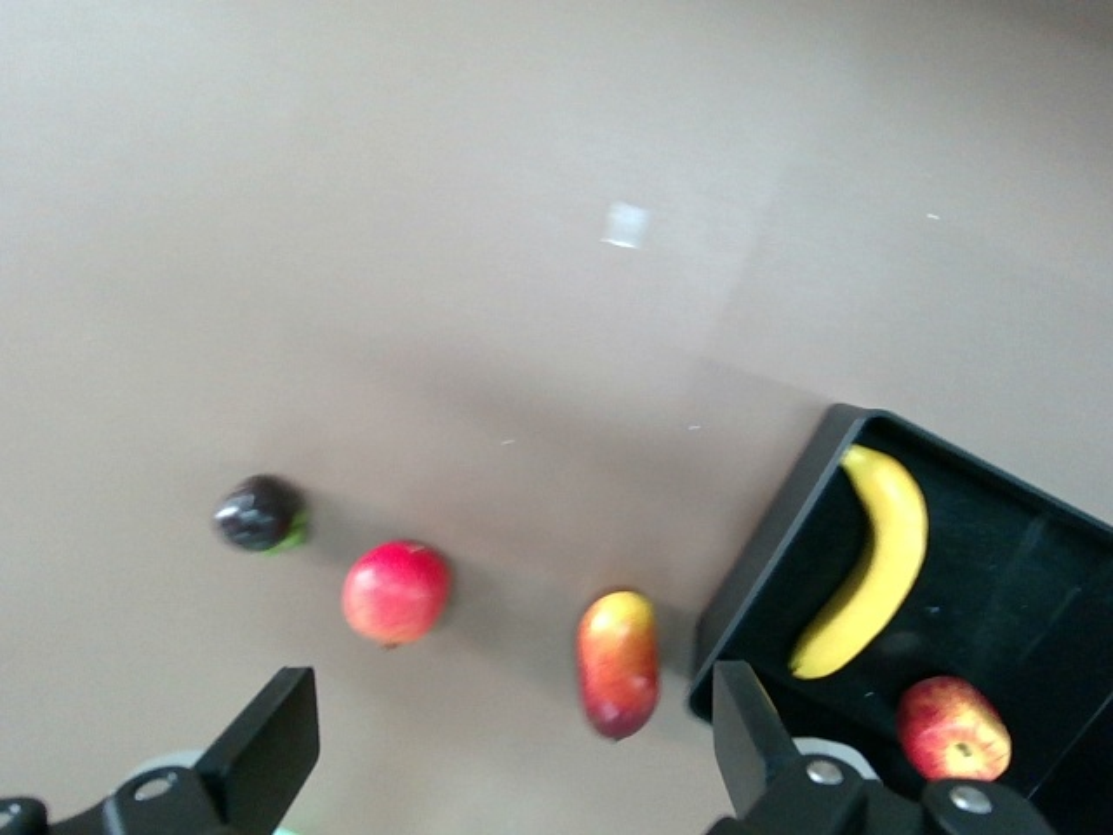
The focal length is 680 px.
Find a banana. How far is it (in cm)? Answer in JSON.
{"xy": [870, 564], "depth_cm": 48.5}
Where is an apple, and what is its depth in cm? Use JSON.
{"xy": [955, 728], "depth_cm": 47.1}
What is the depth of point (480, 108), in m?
0.495
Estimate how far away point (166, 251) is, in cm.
55.0
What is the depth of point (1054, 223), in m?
0.460
